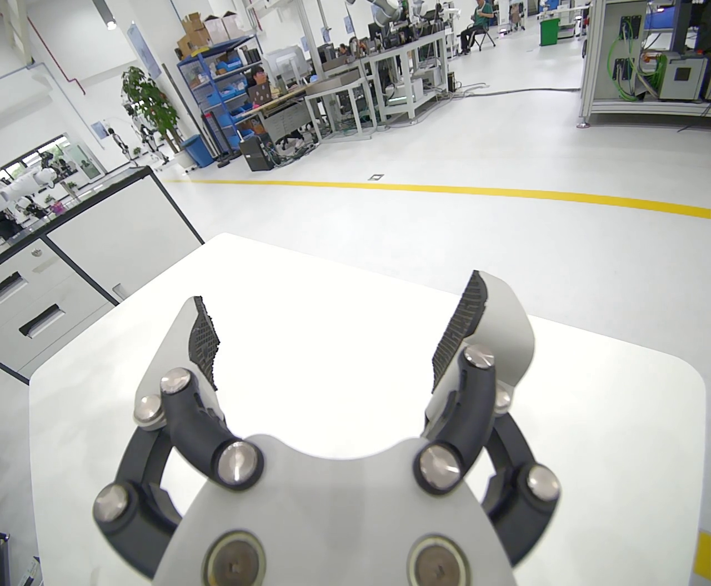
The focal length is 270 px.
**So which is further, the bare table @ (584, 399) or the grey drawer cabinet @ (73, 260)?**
the grey drawer cabinet

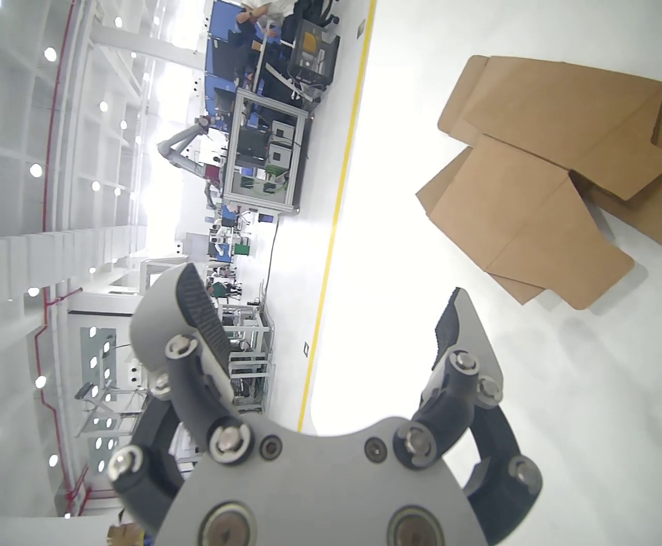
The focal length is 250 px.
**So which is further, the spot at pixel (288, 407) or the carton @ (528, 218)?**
the spot at pixel (288, 407)

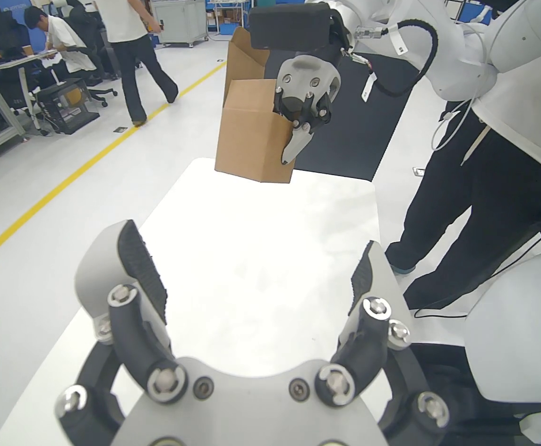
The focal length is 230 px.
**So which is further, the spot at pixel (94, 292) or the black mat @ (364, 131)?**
the black mat @ (364, 131)

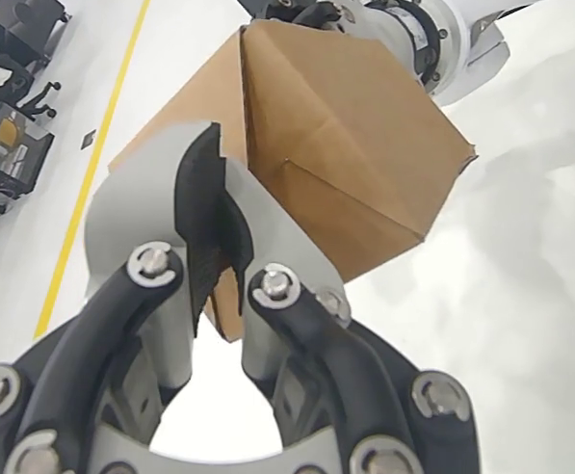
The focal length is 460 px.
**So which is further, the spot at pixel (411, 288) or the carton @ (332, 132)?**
the spot at pixel (411, 288)

